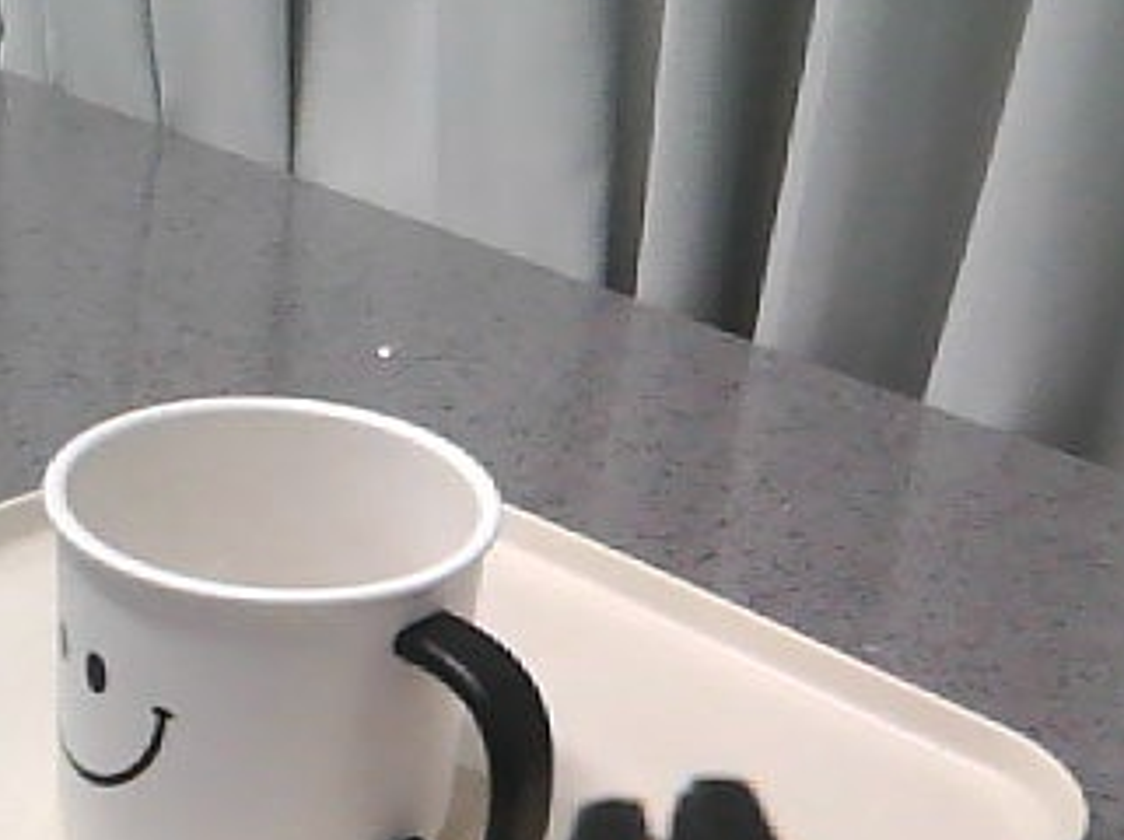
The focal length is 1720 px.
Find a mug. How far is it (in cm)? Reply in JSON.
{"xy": [271, 649], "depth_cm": 32.6}
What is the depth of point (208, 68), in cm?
87.1
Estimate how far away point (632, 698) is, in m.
0.47
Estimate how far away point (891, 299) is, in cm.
74.1
